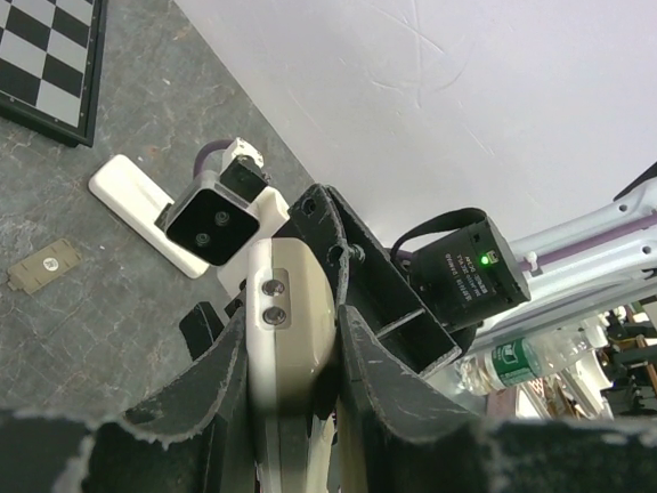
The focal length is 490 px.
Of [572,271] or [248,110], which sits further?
[248,110]

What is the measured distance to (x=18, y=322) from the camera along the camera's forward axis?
0.333m

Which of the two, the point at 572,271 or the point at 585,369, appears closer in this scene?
the point at 572,271

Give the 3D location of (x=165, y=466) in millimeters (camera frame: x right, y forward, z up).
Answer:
(-15, 45, -21)

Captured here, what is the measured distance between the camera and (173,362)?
0.420m

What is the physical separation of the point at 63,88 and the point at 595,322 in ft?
2.591

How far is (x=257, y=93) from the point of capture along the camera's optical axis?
0.754 m

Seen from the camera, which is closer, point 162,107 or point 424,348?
point 424,348

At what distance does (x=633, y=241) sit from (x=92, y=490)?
40.9 centimetres

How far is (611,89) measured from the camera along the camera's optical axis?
64.9 centimetres

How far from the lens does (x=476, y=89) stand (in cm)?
68.7

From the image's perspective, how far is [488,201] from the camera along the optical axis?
0.757 m

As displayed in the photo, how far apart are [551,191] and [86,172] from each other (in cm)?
61.5

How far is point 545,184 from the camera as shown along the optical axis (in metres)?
0.725

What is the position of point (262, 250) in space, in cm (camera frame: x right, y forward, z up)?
(-1.6, 12.1, -0.1)

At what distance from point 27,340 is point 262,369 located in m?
0.303

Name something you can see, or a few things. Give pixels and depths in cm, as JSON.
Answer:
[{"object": "small tan cover plate", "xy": [43, 265], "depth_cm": 36.3}, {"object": "tan shell", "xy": [292, 309], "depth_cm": 11.3}]

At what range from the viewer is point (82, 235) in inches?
15.96
